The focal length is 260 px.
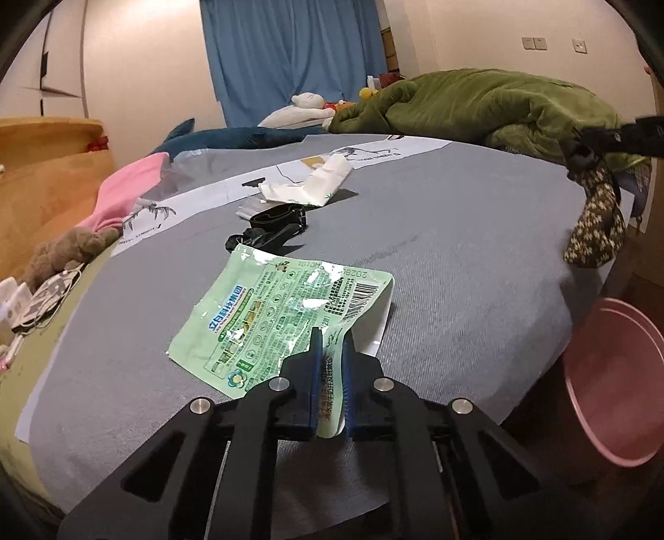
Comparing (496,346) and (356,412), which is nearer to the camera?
(356,412)

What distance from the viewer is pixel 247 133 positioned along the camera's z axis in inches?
43.79

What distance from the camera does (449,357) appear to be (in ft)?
0.40

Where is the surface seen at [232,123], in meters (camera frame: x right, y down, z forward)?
(-0.796, -1.168, 1.662)

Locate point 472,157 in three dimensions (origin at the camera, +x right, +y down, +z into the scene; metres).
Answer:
(0.304, -0.248, 0.457)

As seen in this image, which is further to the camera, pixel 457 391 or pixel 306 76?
pixel 306 76

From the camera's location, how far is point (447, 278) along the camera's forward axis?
16.5 centimetres

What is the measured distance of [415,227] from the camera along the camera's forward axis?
23.5 centimetres

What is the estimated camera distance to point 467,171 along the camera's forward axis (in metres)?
0.38

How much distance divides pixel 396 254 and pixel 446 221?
83 mm

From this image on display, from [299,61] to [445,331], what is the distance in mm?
2321

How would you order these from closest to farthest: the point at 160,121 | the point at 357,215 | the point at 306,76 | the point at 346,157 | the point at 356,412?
1. the point at 356,412
2. the point at 357,215
3. the point at 346,157
4. the point at 160,121
5. the point at 306,76

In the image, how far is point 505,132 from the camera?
437mm

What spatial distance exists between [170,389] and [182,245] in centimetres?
24.6

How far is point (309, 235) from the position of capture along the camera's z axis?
0.26 meters

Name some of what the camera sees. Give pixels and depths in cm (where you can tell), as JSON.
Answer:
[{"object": "bin", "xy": [614, 382]}, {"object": "green foil wrapper", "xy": [282, 312], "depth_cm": 14.5}, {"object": "cloth", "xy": [598, 224]}, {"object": "grey bed cover", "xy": [457, 258], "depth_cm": 18.2}]

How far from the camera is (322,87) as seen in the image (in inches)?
67.84

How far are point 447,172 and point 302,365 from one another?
0.42 m
